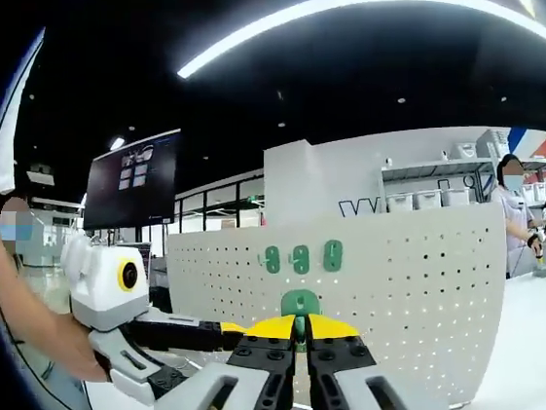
### I want the one farther from the camera, the spot at pixel <407, 110> or the pegboard @ <413, 291>.
the spot at pixel <407, 110>

### Say the depth of the spot at pixel <222, 344>.
about 15.8 centimeters

### Camera distance of the monitor @ <131, 179>?
about 67.4 centimeters

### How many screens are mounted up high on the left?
One

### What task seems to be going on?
A gripper seems to be placing or removing a green piece at a perforated board.

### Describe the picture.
A gripper with yellow-tipped fingers holds a green object before a white perforated board with green pieces on it, in a room with a dark ceiling, a screen and shelves.

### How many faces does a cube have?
A cube has six faces.

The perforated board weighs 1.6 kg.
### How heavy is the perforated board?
1.6 kg

